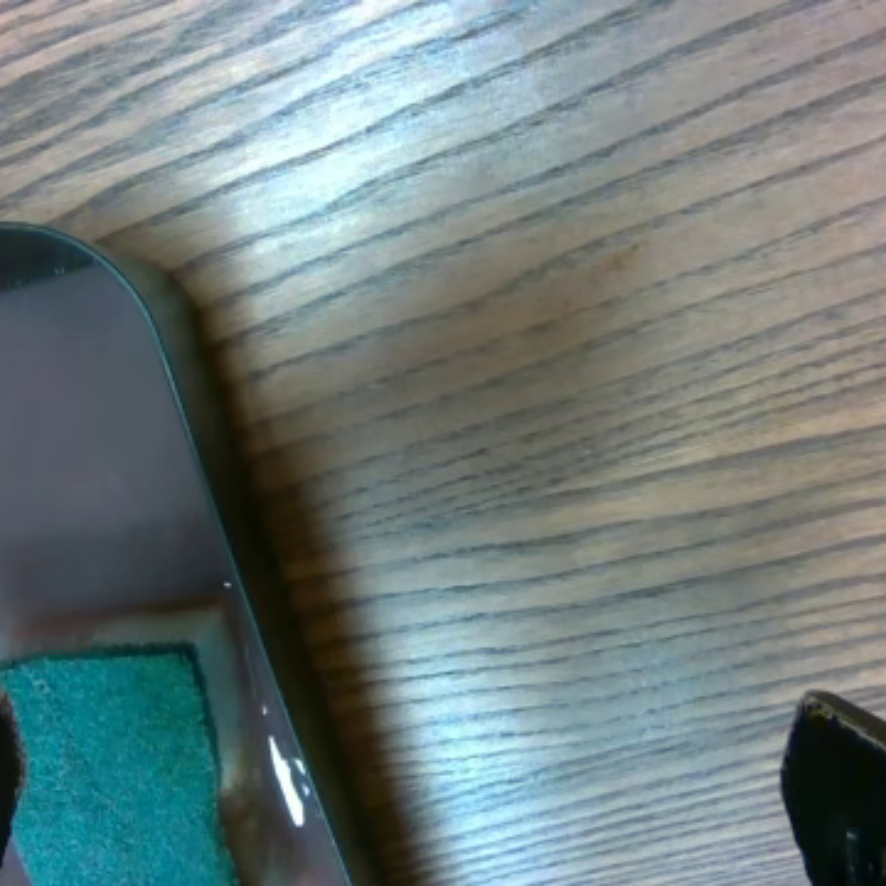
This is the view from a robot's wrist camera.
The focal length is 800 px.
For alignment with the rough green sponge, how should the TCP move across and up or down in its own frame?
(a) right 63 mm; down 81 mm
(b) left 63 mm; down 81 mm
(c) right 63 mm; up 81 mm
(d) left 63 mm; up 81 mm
(b)
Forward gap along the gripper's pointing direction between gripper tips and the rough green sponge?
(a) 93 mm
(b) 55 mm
(b)
